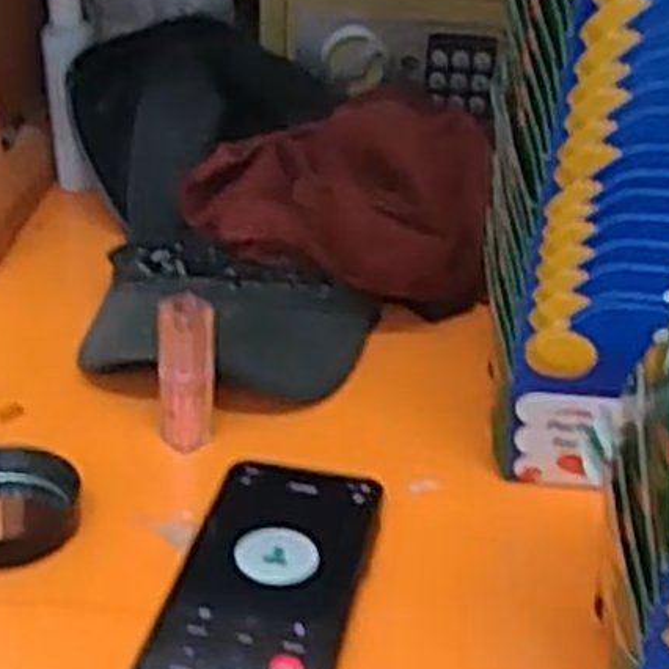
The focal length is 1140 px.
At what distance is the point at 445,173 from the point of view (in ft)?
2.251

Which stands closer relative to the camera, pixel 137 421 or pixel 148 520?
pixel 148 520

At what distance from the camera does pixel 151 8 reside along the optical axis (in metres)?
0.842

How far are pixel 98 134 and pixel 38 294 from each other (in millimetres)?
120

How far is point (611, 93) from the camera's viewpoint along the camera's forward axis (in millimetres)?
453

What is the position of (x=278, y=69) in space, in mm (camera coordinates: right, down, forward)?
(-39, -186, 828)

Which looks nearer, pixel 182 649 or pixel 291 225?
pixel 182 649

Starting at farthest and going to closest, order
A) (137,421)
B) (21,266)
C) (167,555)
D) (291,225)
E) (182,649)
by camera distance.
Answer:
(21,266) > (291,225) > (137,421) > (167,555) > (182,649)

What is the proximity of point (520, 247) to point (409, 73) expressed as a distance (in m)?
0.349

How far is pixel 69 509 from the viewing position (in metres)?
0.538

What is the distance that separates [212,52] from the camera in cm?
78.8

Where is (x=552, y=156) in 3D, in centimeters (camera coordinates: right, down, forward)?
(9.0, -7.3, 47.8)

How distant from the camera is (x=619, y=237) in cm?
49.5

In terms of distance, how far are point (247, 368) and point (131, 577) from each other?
0.177 meters

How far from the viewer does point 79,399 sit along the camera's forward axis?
0.629 m

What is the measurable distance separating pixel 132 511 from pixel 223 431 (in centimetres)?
8.4

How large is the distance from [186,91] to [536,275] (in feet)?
1.166

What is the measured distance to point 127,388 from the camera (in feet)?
2.100

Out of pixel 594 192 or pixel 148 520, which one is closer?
pixel 594 192

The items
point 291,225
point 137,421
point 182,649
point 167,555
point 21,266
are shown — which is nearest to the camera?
point 182,649

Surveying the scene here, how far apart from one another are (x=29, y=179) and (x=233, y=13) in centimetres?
19.2

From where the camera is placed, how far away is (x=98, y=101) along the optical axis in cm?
77.1

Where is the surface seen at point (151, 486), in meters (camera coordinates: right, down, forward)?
(-0.090, 0.075, 0.559)
